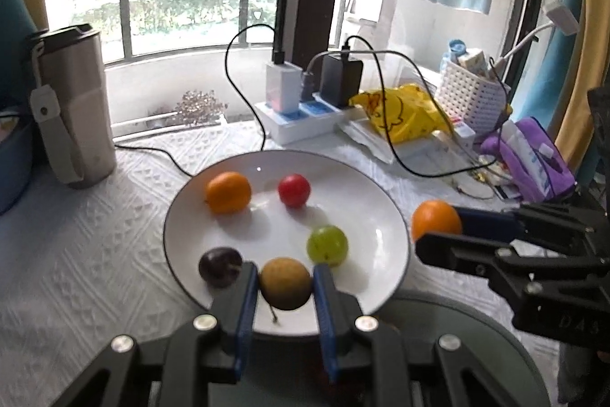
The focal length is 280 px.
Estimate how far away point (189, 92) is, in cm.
150.5
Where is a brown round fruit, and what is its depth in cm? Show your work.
Pixel: (286, 283)
Edges: (286, 257), (286, 310)
Apparent size = 310 - 257 = 53 px
True size: about 2.3 cm
Depth = focal length * true size / apparent size = 280 * 2.3 / 53 = 12.2 cm
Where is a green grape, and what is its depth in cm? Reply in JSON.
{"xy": [327, 245], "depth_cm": 17.7}
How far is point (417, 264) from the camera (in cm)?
20.8
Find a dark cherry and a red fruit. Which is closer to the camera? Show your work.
Dark cherry: at (219, 267), depth: about 16.1 cm
Red fruit: at (294, 190), depth: about 22.2 cm
Depths: 16.1 < 22.2
Closer to the camera: dark cherry
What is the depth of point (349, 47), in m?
0.30
